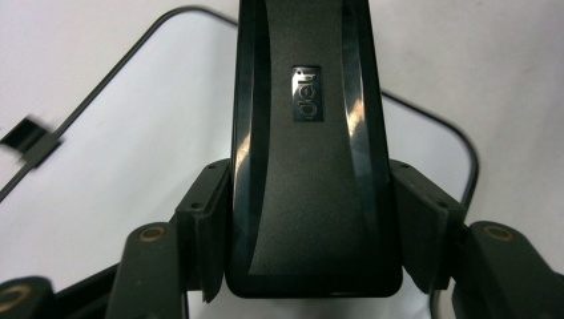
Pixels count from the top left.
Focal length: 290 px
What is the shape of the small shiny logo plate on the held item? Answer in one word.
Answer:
Rectangular
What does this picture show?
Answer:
A black robotic gripper holds a glossy-edged black device above a pale surface, with a black cable lying behind it.
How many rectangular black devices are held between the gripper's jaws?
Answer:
There is one device held between the jaws.
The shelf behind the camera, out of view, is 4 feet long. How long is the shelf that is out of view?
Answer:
The shelf is 4 feet long.
The point at (367, 85) further away than the point at (518, 136)? (Y/N)
Answer:
N.
Which sits in front relative to the camera, the point at (150, 44) or the point at (369, 168)?
Answer:
point at (369, 168)
